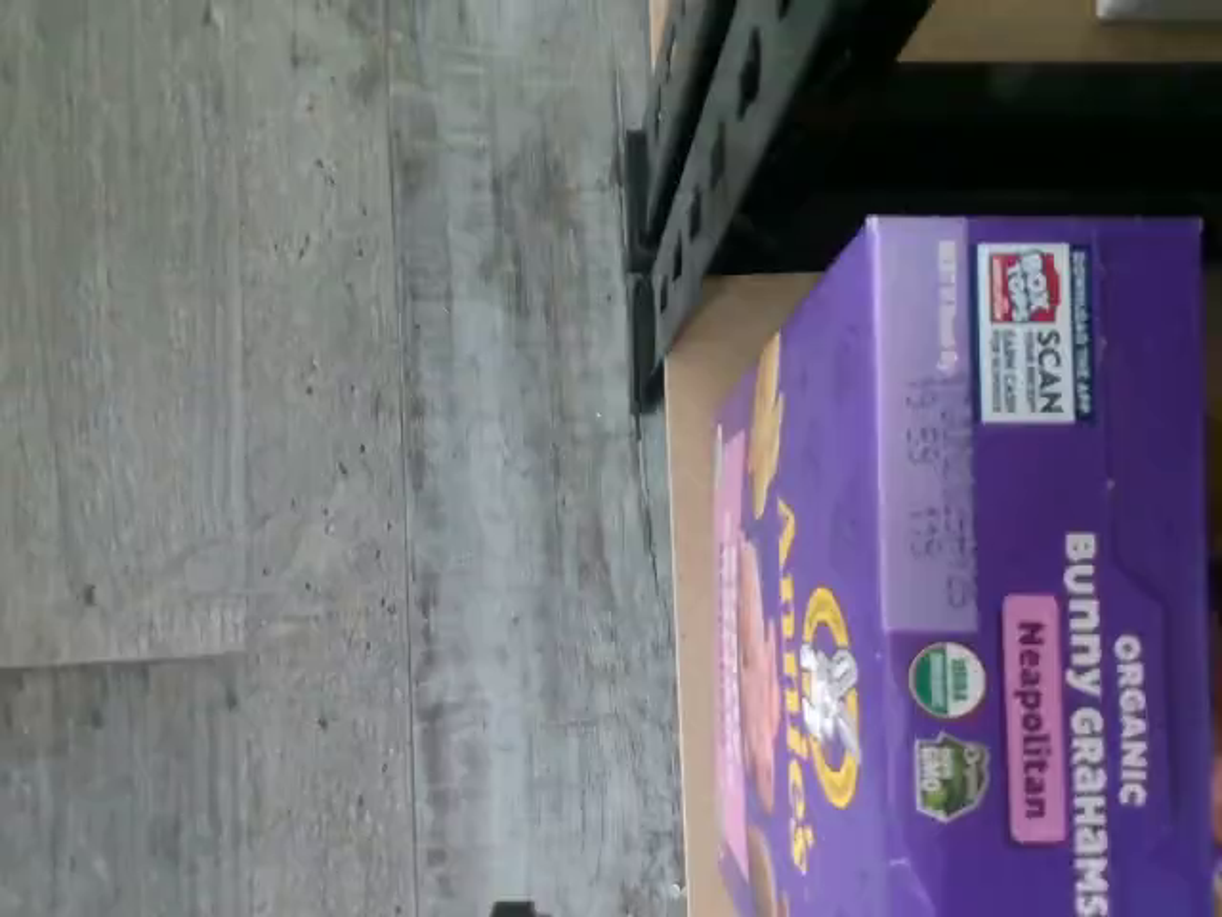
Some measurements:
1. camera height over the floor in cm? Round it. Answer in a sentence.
The camera is at 42 centimetres.
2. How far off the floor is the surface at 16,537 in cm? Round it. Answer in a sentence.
Its height is 0 centimetres.
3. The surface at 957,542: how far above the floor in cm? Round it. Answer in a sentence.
Its height is 27 centimetres.
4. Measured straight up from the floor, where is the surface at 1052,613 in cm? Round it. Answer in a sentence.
It's 28 centimetres up.
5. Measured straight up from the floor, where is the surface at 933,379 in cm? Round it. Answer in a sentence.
It's 27 centimetres up.
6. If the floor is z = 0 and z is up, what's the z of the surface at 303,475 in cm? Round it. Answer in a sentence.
Its height is 0 centimetres.
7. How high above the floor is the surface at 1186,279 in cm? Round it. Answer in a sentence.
It's 28 centimetres up.
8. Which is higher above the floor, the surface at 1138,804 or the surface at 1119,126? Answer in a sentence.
The surface at 1138,804 is higher.
